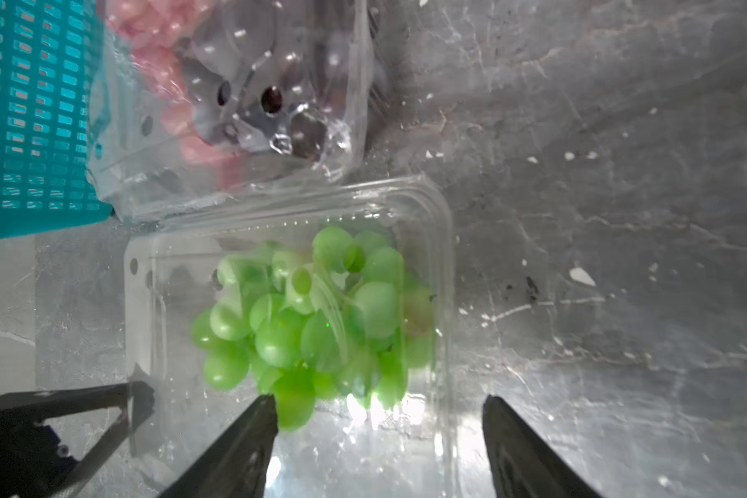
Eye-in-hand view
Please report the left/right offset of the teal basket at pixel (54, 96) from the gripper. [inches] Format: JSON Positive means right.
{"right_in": -10.8}

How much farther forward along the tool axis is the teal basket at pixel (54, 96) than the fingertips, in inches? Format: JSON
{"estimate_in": 7.7}

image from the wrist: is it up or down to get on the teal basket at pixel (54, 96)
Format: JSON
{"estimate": "up"}

